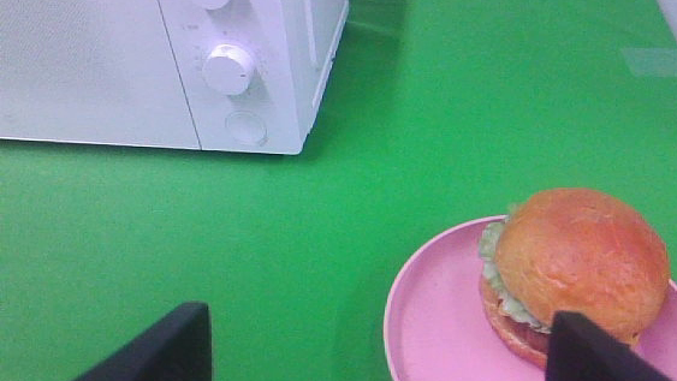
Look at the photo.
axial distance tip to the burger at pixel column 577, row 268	19 cm
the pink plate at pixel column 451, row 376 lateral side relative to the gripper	Right
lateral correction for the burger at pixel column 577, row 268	Right
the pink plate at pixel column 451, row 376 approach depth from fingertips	22 cm
